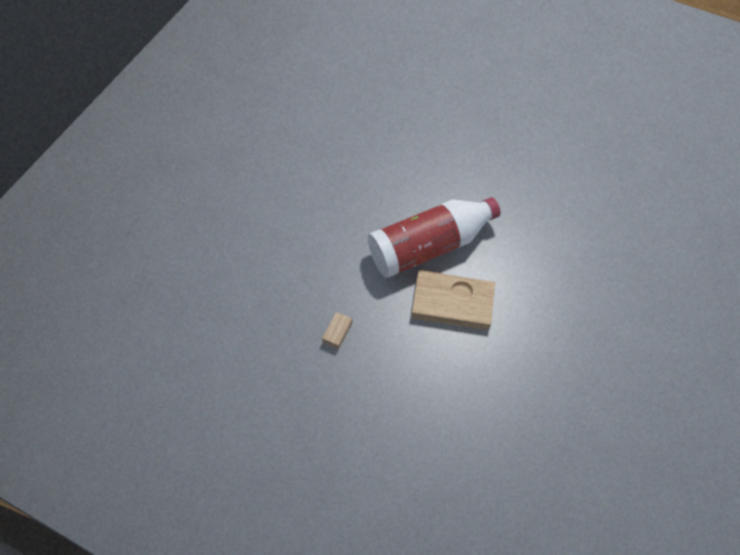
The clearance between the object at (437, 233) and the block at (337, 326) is 7 centimetres.
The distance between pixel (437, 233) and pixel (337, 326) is 18 centimetres.
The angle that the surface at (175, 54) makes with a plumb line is 90°.
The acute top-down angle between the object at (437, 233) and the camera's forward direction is 63°.
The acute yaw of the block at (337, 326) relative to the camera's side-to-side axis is 65°.
